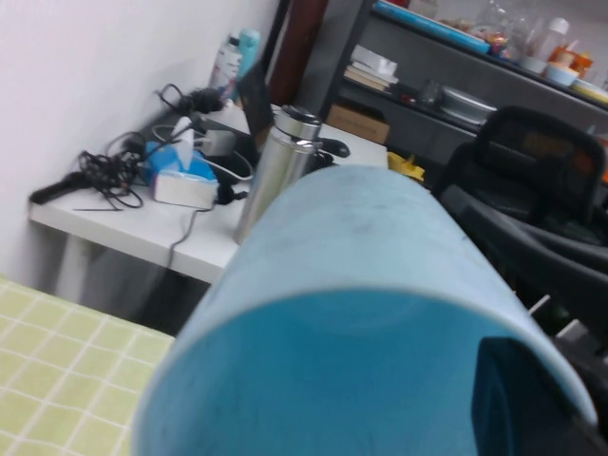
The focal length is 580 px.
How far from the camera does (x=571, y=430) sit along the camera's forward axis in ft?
0.260

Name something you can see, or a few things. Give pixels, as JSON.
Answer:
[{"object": "light blue cup", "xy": [351, 286]}, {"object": "steel flask", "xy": [276, 166]}]

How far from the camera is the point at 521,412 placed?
0.086 meters

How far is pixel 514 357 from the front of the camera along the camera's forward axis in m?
0.101

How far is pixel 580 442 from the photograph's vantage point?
0.250ft

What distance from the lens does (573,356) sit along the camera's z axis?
10.3 centimetres
